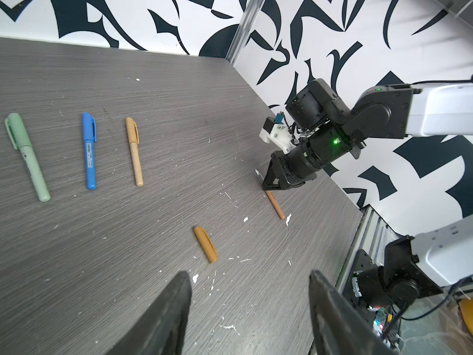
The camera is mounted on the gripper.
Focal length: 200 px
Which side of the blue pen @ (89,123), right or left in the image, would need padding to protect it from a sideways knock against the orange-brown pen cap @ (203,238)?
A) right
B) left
A
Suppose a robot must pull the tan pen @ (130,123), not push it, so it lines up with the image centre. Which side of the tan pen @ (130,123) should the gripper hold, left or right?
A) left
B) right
B
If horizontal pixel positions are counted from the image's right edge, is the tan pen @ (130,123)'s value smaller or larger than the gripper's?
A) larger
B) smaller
A
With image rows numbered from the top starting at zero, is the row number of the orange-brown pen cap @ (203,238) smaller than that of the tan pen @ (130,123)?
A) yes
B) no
B
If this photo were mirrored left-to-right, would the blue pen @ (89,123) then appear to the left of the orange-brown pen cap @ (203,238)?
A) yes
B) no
B
